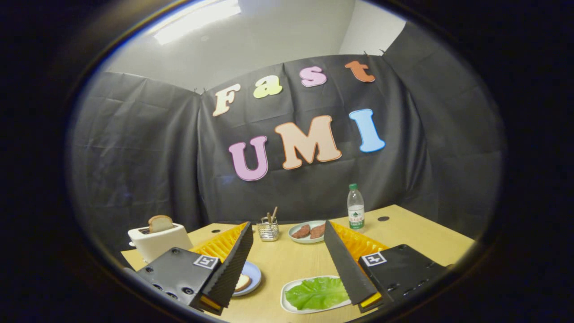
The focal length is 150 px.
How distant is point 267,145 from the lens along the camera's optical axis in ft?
3.089

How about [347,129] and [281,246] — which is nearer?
[281,246]

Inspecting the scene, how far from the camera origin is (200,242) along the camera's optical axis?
1.805 feet

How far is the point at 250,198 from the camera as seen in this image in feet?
3.107

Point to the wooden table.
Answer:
(412, 233)

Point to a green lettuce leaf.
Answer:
[316, 292]

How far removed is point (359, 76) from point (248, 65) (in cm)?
98.7

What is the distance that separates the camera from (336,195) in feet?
2.697

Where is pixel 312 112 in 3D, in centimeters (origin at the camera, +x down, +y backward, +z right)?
(-40.6, -88.1, 14.3)

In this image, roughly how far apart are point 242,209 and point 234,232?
3.029ft

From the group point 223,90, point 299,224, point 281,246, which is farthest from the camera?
point 223,90

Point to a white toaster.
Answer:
(158, 242)

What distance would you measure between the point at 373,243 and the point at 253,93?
4.030 ft

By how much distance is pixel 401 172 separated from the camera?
677 millimetres

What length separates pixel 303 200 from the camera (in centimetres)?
86.6

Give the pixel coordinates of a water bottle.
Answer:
(355, 207)

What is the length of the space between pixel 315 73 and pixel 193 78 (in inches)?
49.19

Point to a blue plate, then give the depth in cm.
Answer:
[254,273], 28.5 cm

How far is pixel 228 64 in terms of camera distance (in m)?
1.024

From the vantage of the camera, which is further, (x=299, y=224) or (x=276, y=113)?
(x=276, y=113)

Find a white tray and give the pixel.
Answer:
[285, 303]

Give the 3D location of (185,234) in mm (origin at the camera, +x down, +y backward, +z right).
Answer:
(258, -349, -351)

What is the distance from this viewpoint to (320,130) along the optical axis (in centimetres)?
86.3
